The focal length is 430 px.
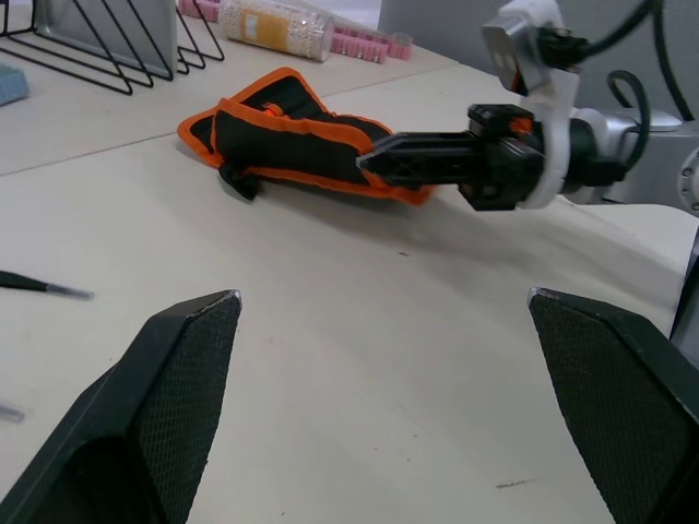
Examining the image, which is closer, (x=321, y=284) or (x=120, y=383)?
(x=120, y=383)

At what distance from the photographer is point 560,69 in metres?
0.234

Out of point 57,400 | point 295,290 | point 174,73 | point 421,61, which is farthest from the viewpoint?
point 421,61

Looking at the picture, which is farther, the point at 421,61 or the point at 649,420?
the point at 421,61

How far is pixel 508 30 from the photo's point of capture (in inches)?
9.09

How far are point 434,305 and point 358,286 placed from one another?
0.046 m

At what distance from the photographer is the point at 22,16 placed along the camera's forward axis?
48.0cm

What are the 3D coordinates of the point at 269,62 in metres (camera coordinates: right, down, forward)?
(-0.101, -0.250, 0.541)

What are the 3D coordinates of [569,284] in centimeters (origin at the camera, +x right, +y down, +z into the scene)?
(15.1, 1.6, 29.2)

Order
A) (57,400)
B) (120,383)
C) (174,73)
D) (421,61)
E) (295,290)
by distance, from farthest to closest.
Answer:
(421,61)
(174,73)
(295,290)
(57,400)
(120,383)

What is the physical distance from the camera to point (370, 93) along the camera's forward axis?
512 mm

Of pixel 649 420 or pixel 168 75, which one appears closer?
pixel 649 420

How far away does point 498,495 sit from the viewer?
0.561ft

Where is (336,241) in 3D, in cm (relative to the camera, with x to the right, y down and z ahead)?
(-0.8, -1.3, 28.2)

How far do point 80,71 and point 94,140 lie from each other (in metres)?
0.147

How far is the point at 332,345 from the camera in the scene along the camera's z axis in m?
0.216

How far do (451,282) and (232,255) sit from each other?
5.33 inches

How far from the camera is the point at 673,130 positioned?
0.263 meters

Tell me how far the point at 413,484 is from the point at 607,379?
11.9cm

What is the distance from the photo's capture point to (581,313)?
8.1 cm

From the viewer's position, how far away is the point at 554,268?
11.96 inches

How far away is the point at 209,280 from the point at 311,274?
0.189ft
